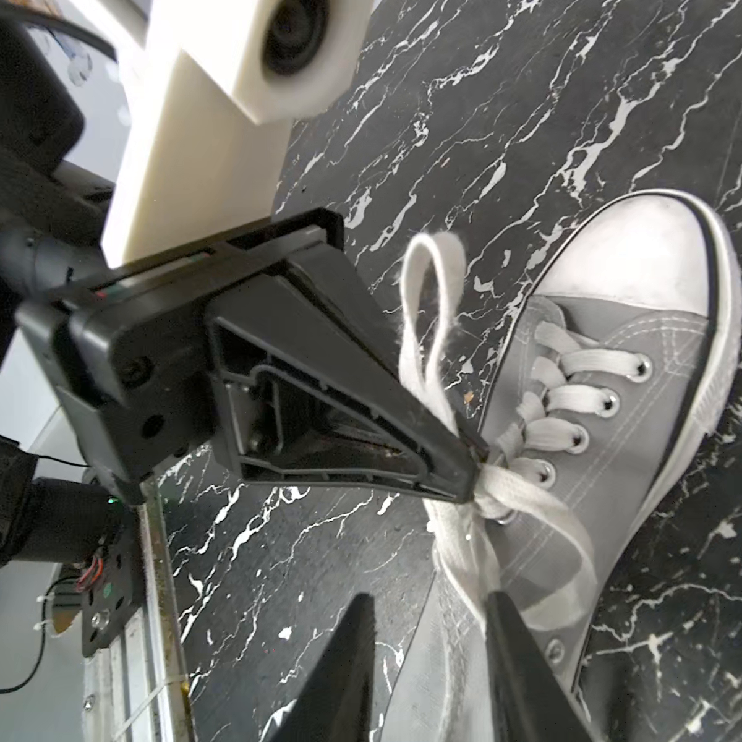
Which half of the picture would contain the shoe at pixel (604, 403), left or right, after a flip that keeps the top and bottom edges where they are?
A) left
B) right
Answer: A
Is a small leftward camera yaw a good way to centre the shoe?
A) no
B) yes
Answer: A
